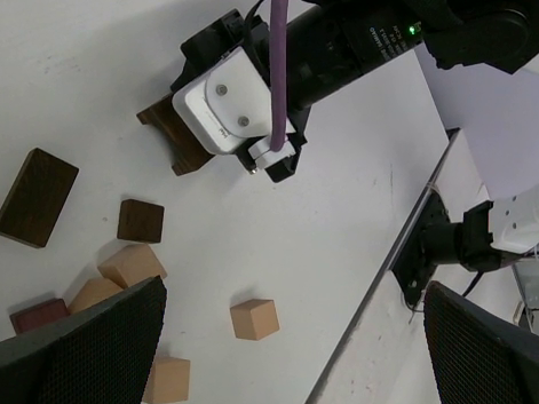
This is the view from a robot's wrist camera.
Nudge the small reddish-dark cube at pixel (48, 311) a little rightward in the picture: are the tan cube at pixel (254, 317) and the small reddish-dark cube at pixel (48, 311) then further apart or closer together?
=> closer together
Working leftmost-first in the camera view, which should be grasped before the other, the tan cube at pixel (254, 317) or the small reddish-dark cube at pixel (48, 311)?
=> the small reddish-dark cube
